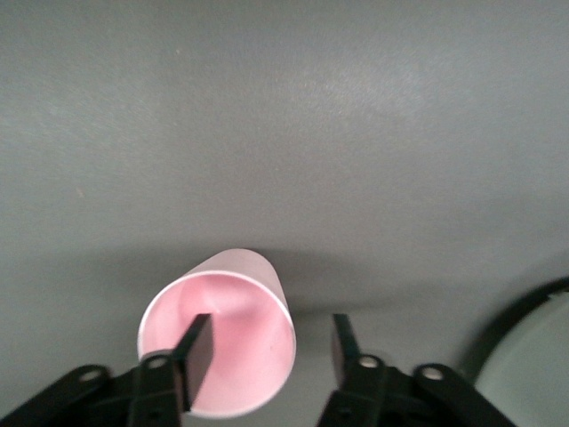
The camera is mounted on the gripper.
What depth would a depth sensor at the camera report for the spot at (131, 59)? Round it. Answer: About 22 centimetres.
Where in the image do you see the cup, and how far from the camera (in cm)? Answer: (241, 355), 20 centimetres
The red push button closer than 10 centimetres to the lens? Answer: Red push button not found.
